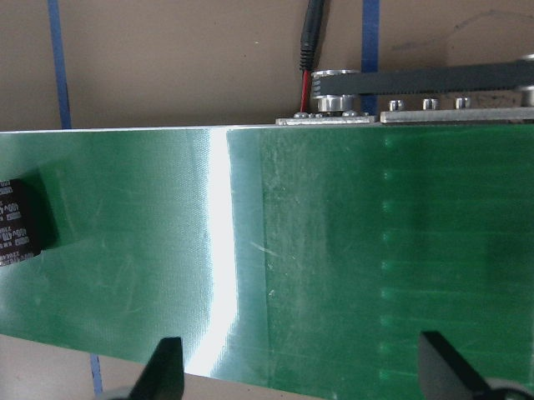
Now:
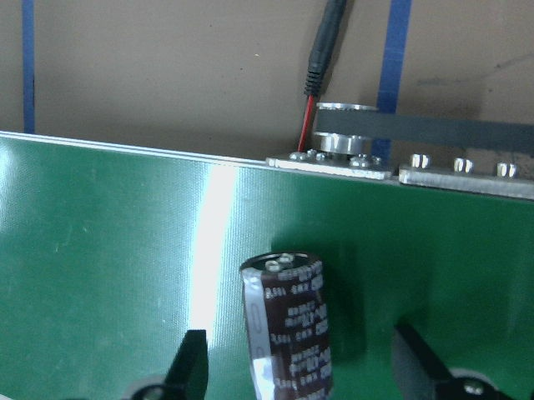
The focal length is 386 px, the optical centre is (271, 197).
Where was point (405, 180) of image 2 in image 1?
[385, 119]
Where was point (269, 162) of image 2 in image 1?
[278, 122]
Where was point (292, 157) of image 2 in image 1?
[296, 116]
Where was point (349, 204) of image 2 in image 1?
[344, 146]
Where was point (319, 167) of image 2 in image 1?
[318, 120]
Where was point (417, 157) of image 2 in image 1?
[393, 102]
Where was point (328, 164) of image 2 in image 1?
[325, 118]
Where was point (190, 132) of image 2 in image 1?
[207, 115]
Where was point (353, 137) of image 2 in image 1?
[343, 96]
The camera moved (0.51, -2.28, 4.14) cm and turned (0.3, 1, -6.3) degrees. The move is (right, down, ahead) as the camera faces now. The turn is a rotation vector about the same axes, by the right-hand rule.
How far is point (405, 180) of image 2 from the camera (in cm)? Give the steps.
In image 1: (385, 119)
Lens distortion: small
Corrected for the turn = (385, 119) rotated by (-0.3, -1, 6.3) degrees = (385, 134)
Shift in y = 134 - 180 = -46 px
Pixels from centre = 134 - 197 = -63 px
Depth = (focal length * move down - pixels from centre * move ahead) / shift = (386 * (-2.28) - (-63) * 4.14) / (-46) = (-880.08 - (-260.82)) / (-46) = -619.26 / (-46) = 13.5 cm
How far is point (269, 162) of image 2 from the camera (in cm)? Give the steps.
In image 1: (278, 122)
Lens distortion: small
Corrected for the turn = (278, 122) rotated by (-0.3, -1, 6.3) degrees = (279, 125)
Shift in y = 125 - 162 = -37 px
Pixels from centre = 125 - 197 = -72 px
Depth = (focal length * move down - pixels from centre * move ahead) / shift = (386 * (-2.28) - (-72) * 4.14) / (-37) = (-880.08 - (-298.08)) / (-37) = -582 / (-37) = 15.7 cm
